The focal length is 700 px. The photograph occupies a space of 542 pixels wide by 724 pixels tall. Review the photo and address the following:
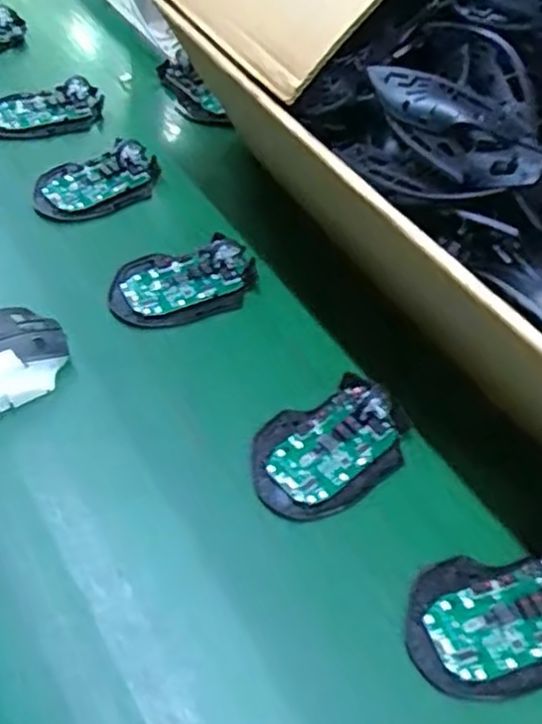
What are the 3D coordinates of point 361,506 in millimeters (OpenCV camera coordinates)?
(56, 89, 440)

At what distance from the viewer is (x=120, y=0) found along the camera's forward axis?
2.719 ft

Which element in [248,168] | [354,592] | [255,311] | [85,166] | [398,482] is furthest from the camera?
[248,168]

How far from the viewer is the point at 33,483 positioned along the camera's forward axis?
1.361 ft

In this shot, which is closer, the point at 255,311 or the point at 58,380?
the point at 58,380

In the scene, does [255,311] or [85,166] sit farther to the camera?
[85,166]

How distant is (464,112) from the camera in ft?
1.35

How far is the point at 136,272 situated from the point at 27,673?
0.29 meters

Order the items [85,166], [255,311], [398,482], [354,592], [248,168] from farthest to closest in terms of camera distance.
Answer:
1. [248,168]
2. [85,166]
3. [255,311]
4. [398,482]
5. [354,592]

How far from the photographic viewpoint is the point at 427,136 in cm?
41.5

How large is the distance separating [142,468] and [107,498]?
1.18 inches

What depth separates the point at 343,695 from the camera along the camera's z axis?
390 millimetres

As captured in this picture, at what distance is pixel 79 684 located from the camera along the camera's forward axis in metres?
0.36

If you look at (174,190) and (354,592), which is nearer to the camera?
(354,592)

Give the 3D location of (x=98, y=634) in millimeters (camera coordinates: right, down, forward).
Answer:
(-92, 144, 373)

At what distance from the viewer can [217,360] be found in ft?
1.63

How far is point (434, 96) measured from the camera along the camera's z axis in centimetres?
42.3

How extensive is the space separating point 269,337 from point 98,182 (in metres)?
0.22

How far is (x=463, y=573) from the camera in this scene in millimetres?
424

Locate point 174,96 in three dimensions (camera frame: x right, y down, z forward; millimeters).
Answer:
(-99, -272, 696)

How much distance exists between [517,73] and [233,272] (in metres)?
0.24

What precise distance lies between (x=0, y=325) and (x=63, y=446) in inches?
3.66

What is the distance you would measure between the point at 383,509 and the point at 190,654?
5.67 inches
